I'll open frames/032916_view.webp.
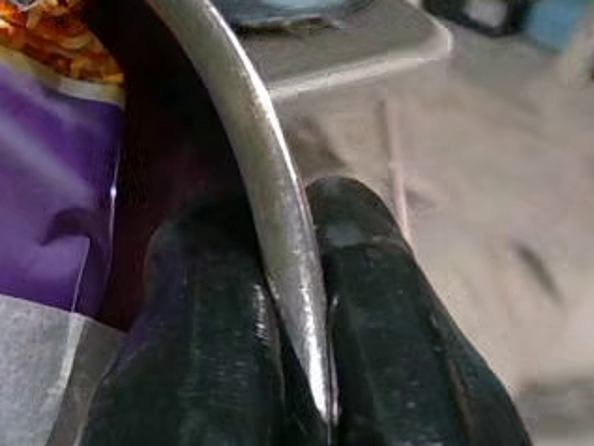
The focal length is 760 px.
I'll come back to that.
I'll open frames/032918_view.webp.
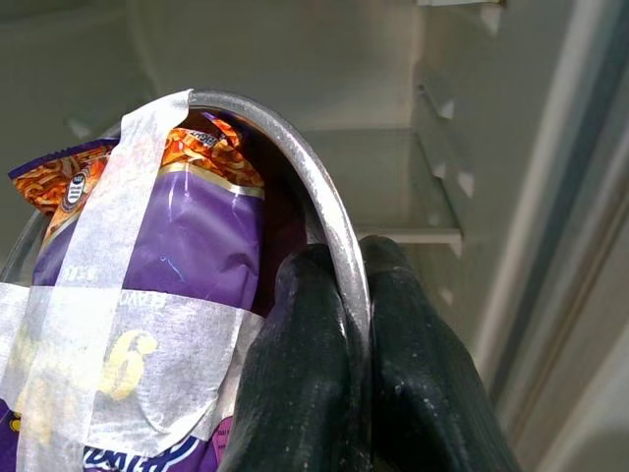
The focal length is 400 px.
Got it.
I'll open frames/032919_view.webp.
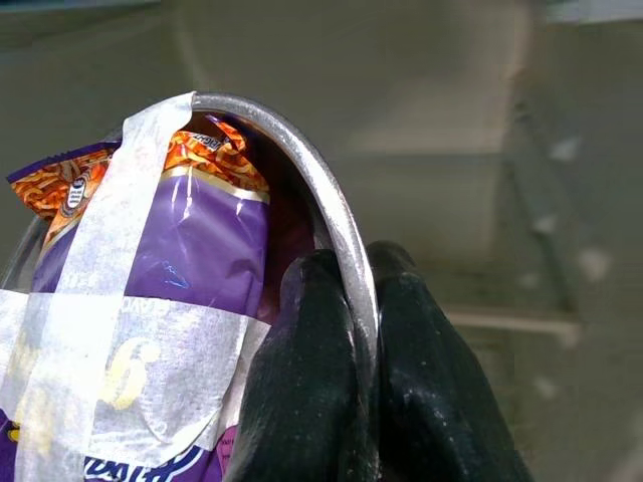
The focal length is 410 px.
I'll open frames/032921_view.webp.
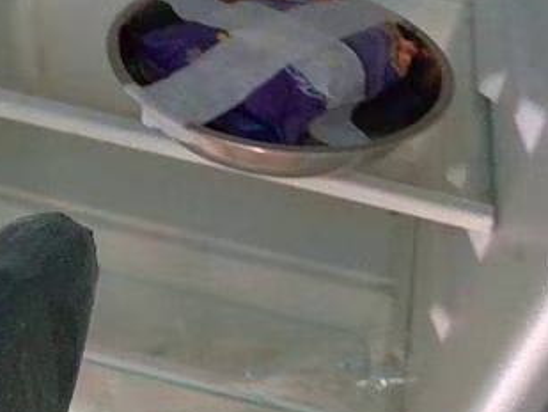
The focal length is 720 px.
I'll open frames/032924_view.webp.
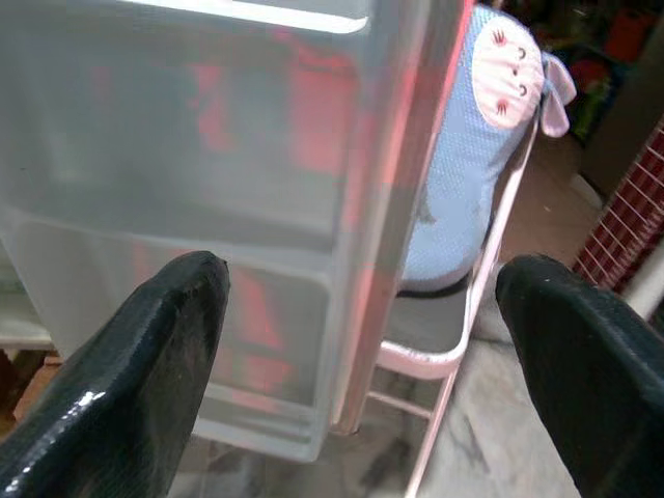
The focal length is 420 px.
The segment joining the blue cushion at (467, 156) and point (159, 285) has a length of 24.5 in.
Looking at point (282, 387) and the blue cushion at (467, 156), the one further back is the blue cushion at (467, 156).
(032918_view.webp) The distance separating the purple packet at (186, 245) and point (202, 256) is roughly 0.2 in.
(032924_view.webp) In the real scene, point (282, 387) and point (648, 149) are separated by 45.5 in, point to point.
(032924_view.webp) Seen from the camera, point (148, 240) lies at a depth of 15.1 in.
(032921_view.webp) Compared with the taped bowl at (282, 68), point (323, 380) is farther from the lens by 5.8 in.
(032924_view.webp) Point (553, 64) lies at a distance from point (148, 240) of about 24.6 in.
